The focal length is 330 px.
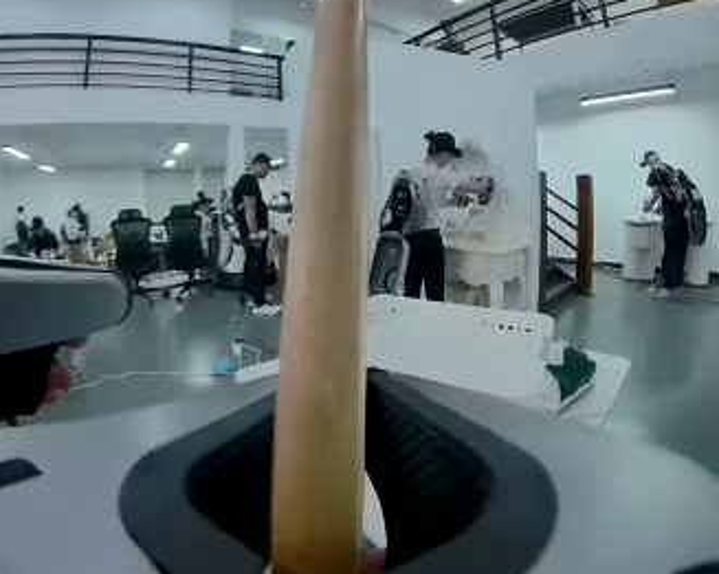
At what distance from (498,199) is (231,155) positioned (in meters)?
3.84

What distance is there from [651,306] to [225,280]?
4.90 m

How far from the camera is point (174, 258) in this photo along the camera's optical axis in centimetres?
382.1

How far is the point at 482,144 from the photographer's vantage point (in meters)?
2.35

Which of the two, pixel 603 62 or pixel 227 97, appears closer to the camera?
pixel 603 62

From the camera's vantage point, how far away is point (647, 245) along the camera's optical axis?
327.7 cm

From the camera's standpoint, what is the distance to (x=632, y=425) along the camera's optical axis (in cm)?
150.9

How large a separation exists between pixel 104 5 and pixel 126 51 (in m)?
0.92

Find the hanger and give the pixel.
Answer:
[319,273]

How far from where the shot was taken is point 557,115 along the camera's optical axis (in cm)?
389.5

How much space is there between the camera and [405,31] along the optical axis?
5.71m

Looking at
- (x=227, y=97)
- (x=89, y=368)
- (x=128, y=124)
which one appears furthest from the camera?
(x=227, y=97)

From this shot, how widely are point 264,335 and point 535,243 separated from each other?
7.661ft

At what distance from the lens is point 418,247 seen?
2300 millimetres

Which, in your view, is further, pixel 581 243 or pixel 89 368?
pixel 581 243

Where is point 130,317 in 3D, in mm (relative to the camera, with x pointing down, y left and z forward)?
(416, 2372, 3140)

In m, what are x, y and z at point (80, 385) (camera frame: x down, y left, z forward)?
(0.774, 1.876, 1.909)

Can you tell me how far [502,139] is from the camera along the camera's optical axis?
2223 mm
